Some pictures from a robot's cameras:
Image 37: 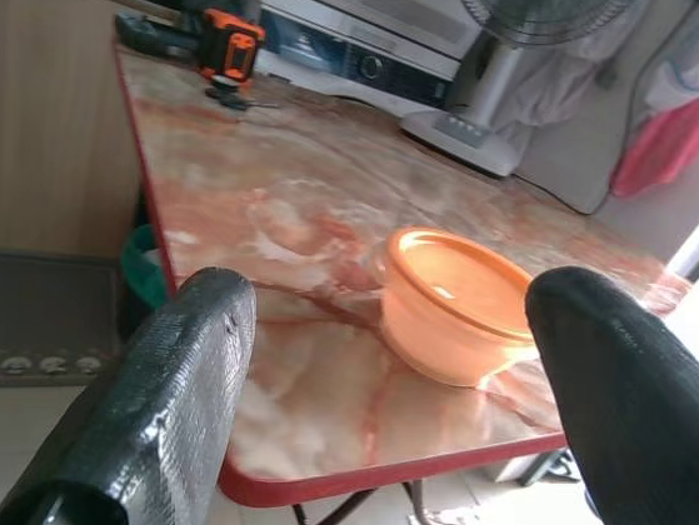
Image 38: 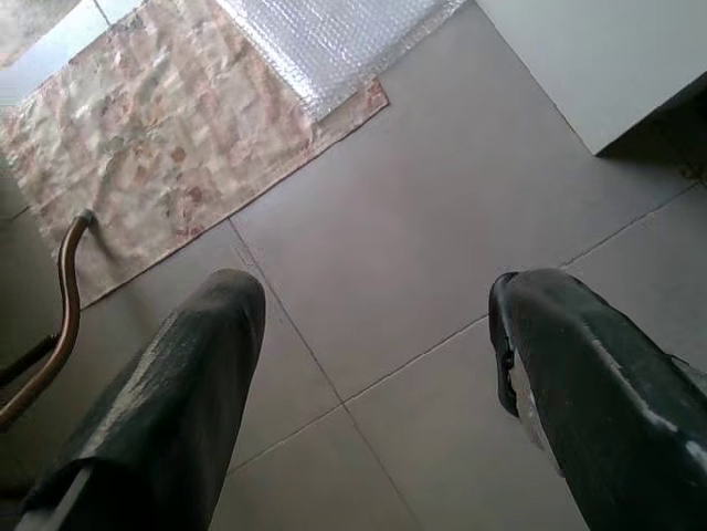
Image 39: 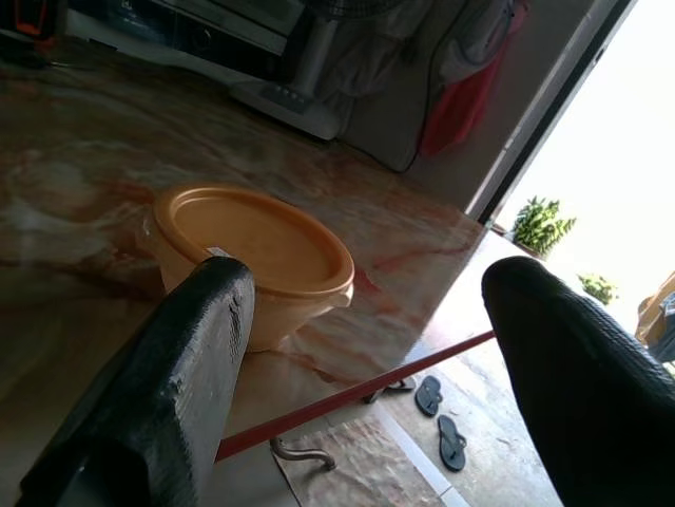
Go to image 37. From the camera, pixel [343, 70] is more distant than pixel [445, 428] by 83.9 cm.
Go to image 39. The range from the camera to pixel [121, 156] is 40.3 cm.
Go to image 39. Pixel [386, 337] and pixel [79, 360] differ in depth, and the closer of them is pixel [79, 360].
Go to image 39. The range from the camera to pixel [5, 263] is 22.9 cm.
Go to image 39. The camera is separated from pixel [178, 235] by 21.3 cm.
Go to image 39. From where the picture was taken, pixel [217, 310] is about 7.7 cm away.
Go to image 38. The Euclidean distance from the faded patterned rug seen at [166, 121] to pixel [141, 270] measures 24.4 cm.
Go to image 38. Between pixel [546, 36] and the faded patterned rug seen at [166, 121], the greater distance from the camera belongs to the faded patterned rug seen at [166, 121].
